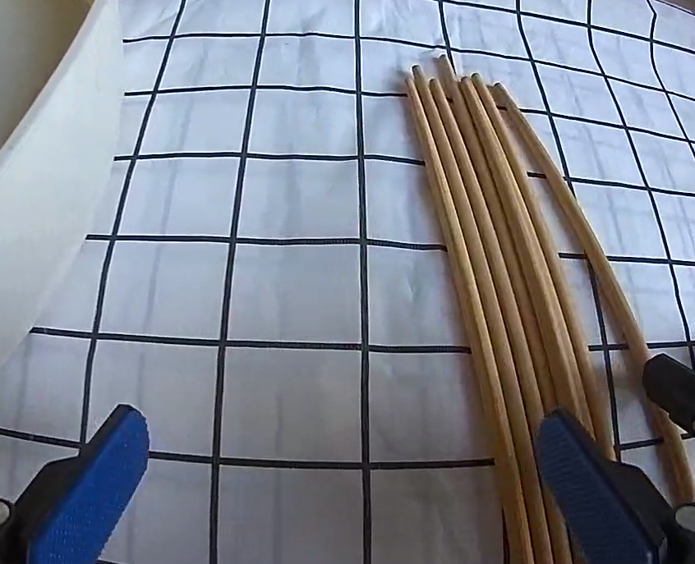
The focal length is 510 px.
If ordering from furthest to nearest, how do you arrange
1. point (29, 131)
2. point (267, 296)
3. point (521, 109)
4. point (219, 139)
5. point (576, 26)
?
point (576, 26) > point (521, 109) > point (219, 139) > point (267, 296) > point (29, 131)

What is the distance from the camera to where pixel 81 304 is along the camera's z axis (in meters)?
0.162

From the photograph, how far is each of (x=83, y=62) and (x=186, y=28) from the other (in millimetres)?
131

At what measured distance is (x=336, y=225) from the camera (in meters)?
0.183

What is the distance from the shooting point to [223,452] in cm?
14.7

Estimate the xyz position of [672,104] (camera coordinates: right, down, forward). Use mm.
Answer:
(192, -103, 238)

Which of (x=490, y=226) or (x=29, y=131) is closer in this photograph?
(x=29, y=131)

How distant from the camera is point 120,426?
3.75 inches

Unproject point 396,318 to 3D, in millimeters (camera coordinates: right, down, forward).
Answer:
(17, 12, 170)

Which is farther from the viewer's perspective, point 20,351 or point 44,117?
point 20,351

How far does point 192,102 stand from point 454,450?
0.576 ft

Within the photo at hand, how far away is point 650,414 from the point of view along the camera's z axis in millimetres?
163

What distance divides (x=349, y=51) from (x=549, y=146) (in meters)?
0.104

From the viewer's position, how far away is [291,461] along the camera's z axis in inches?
5.82

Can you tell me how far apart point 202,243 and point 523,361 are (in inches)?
4.74

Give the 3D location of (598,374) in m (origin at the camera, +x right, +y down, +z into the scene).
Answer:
(0.093, 0.035, 0.168)

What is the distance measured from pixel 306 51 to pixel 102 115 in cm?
11.3

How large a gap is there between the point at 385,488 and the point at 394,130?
5.50 inches

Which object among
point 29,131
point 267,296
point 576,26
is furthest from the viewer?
point 576,26

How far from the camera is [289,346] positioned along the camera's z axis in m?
0.163

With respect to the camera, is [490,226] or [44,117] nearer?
[44,117]

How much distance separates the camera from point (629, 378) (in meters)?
0.168

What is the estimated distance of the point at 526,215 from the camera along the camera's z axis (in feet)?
0.605
